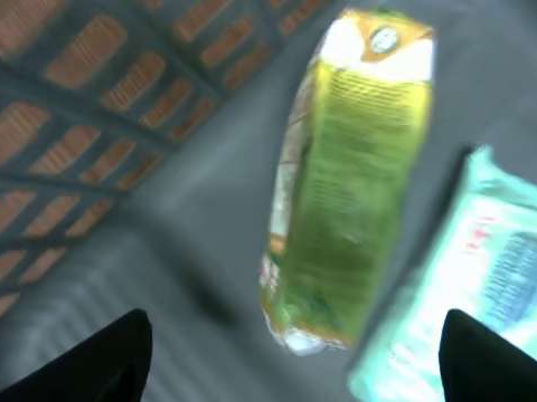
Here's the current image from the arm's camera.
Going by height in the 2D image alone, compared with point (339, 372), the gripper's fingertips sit higher.
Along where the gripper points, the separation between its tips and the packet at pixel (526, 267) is 2.4 inches.
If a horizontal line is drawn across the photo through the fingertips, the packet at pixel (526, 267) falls above it.
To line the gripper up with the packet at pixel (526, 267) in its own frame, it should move 4.2 inches right and 1.0 inches down.
